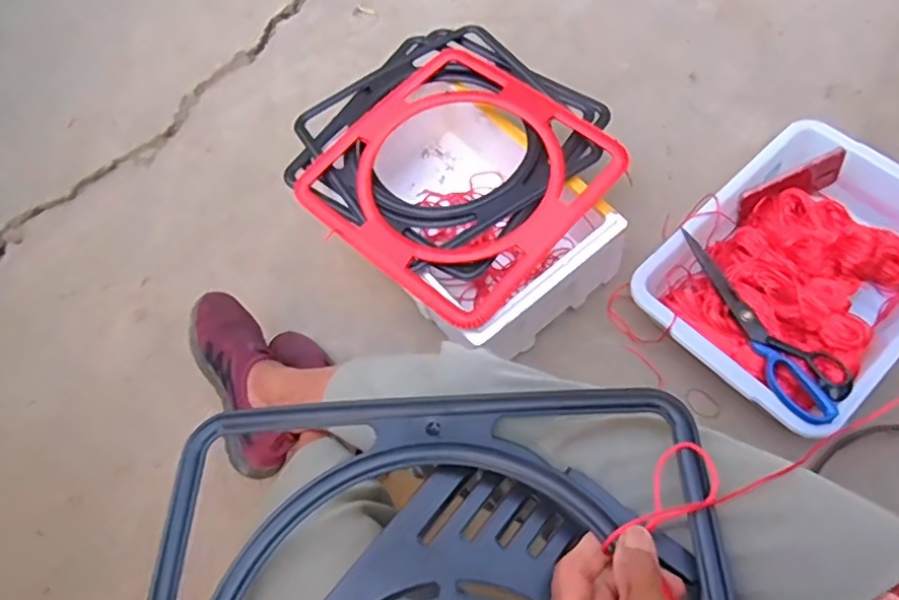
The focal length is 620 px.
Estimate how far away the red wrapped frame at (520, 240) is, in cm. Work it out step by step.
Opposite edges: (542, 94), (379, 270)
Physical span ≈ 32.4 cm
Span in pixels = sqrt((542 - 379)^2 + (270 - 94)^2) = 240 px
Distance = focal length * physical span / span in pixels = 620 * 32.4 / 240 = 83.7 cm
